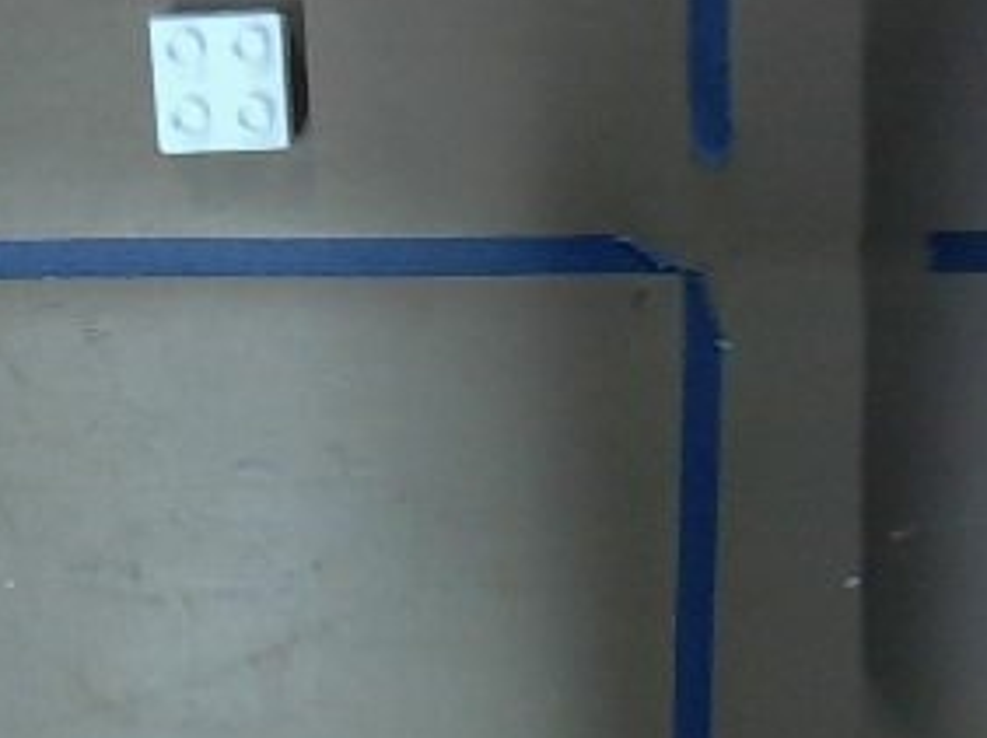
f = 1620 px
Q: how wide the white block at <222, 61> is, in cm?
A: 3.3 cm
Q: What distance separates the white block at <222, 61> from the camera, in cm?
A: 39.8 cm
